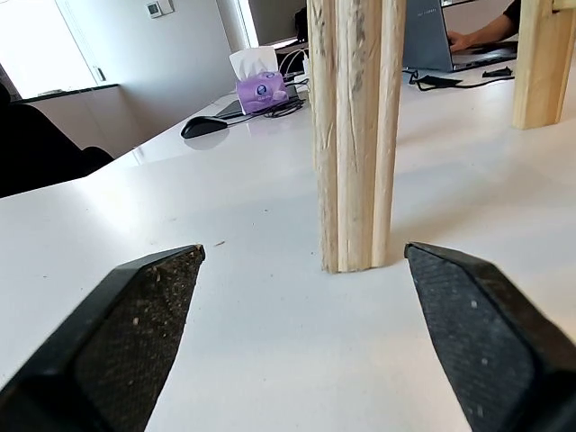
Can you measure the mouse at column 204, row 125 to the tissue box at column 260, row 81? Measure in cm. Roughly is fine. 17 cm.
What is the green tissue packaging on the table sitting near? The tissue packaging is purple, not green, and it sits near a computer mouse and some cables.
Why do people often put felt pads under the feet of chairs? Felt pads help keep the chairs from scratching the floor.
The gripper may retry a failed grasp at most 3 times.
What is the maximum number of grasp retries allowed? 3 retries
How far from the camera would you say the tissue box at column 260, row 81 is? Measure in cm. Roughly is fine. 66 cm.
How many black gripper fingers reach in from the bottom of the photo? There are two black gripper fingers.
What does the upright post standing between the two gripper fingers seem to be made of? It seems to be made of wood.
